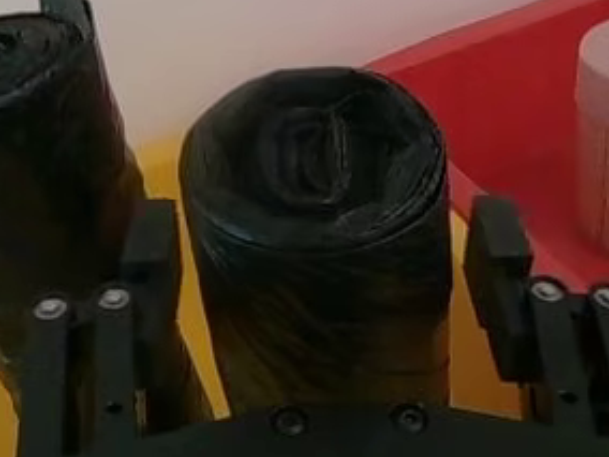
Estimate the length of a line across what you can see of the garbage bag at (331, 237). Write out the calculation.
Actual span ~ 4.5 cm
Endpoints: (190, 244), (449, 233)
Span in pixels = sqrt((449 - 190)**2 + (244 - 233)**2) = 259 px
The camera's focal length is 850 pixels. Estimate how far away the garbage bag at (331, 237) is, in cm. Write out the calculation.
Distance from the camera = focal length * actual span / span in pixels = 850 * 4.5 / 259 = 14.8 cm
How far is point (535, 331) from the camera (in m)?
0.148
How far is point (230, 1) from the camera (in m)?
0.360
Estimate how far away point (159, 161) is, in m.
0.320
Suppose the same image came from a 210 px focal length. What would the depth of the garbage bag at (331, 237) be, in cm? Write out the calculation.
Distance from the camera = focal length * actual span / span in pixels = 210 * 4.5 / 259 = 3.6 cm
